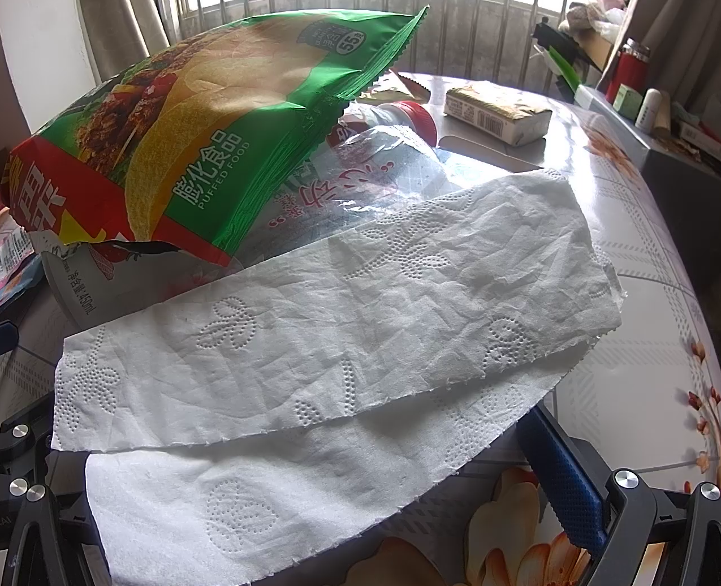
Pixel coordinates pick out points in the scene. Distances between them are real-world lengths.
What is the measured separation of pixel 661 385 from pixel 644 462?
0.057 m

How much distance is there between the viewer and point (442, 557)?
0.121m

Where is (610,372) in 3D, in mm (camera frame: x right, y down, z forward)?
(151, 46, 169)

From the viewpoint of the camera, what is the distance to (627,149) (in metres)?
0.511

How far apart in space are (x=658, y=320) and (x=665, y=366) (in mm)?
38

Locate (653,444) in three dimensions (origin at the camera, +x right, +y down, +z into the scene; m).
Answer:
(0.176, 0.088, 0.140)

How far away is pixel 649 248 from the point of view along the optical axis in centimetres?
23.1

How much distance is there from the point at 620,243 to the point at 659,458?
0.580 feet

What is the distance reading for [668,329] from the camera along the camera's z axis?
183 millimetres

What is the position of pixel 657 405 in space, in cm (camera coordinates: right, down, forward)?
(18.7, 6.8, 15.3)

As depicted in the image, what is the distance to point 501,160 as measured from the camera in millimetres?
286

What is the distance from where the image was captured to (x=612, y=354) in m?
0.176

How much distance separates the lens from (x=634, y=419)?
150 millimetres

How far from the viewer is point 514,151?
300 millimetres

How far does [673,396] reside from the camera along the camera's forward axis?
0.508ft

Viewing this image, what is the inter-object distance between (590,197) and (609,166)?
9.5 cm
